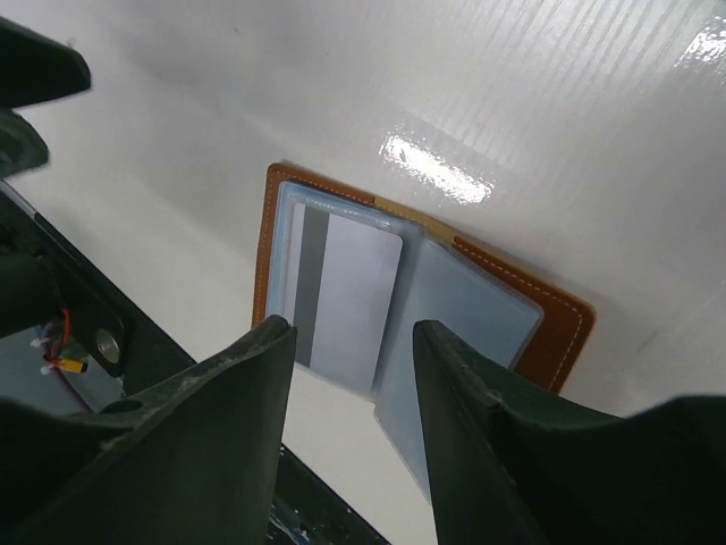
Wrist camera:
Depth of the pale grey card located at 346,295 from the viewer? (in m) 0.207
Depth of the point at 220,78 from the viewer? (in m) 0.221
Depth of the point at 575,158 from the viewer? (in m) 0.151
